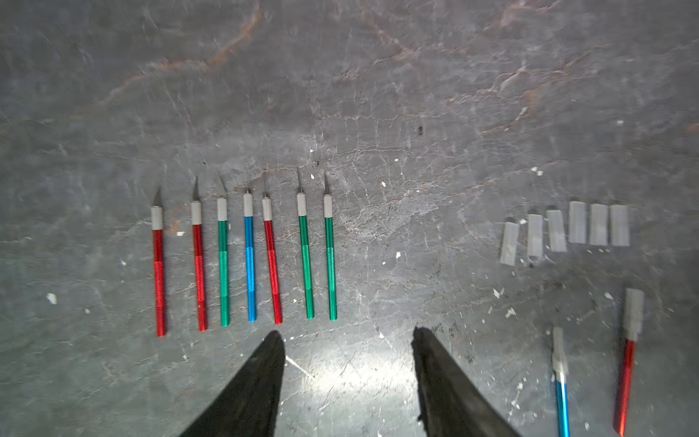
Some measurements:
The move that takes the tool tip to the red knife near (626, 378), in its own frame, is 292 millimeters to the right, 178 millimeters down and 92 millimeters forward.
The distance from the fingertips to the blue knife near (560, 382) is 294 millimeters.
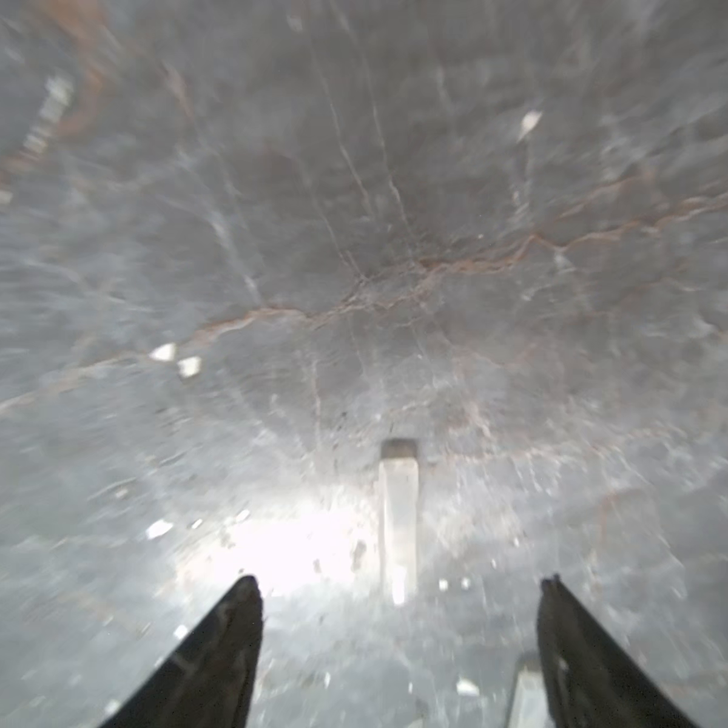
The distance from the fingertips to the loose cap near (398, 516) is 34 millimeters.
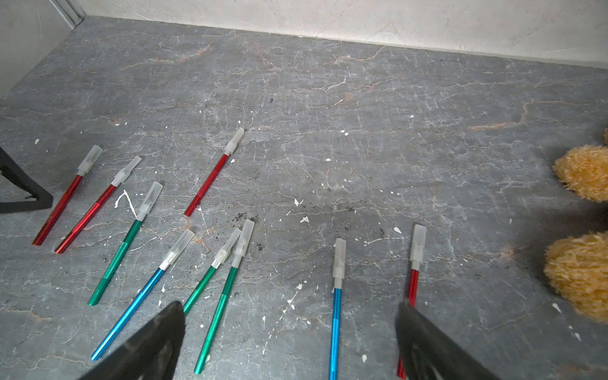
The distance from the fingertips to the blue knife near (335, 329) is 146 millimeters.
